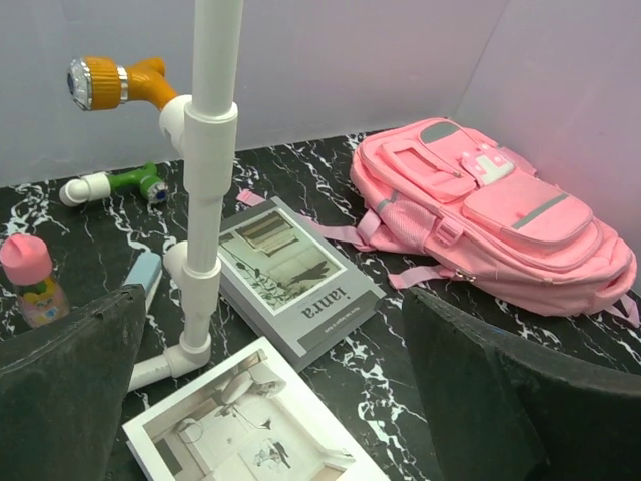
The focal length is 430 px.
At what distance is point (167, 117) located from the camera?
286 millimetres

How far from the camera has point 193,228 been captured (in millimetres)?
329

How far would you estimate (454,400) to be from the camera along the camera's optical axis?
10.9cm

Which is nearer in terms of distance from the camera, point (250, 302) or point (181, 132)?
point (181, 132)

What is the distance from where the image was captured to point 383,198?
2.245 ft

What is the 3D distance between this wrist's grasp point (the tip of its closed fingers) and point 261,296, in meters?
0.379

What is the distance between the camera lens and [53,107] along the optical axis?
56.9cm

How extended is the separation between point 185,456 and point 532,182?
68.5 centimetres

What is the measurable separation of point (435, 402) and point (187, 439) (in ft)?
1.122

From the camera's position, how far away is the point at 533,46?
0.843 metres

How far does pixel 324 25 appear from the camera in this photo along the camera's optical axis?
70.2 cm

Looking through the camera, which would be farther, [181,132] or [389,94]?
[389,94]

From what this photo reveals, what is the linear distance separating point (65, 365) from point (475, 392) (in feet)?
0.298

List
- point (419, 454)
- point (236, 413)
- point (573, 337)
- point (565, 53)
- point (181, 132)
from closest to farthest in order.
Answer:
point (181, 132), point (236, 413), point (419, 454), point (573, 337), point (565, 53)

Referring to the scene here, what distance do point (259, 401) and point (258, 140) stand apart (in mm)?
504

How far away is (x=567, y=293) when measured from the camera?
0.625m

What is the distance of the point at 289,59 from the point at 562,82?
491 mm

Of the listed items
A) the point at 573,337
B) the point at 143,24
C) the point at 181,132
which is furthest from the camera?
the point at 573,337

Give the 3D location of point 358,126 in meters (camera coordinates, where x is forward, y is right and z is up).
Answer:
(0.903, 0.075, 0.233)

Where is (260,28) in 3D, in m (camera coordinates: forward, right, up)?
(0.649, -0.091, 0.320)

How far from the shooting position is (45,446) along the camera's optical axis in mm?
82

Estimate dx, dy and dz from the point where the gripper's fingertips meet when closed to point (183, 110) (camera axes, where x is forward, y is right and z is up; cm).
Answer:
(11.6, -6.9, 10.0)

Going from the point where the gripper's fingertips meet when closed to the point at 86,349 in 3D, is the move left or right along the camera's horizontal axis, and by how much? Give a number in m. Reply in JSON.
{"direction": "left", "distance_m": 0.040}

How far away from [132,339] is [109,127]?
1.958 ft

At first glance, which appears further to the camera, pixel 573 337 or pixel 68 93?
pixel 573 337

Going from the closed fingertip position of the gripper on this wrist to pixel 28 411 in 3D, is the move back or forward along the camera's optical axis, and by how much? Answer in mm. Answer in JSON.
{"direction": "back", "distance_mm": 72}

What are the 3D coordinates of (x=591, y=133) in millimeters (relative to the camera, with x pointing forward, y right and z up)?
(789, 464, 184)
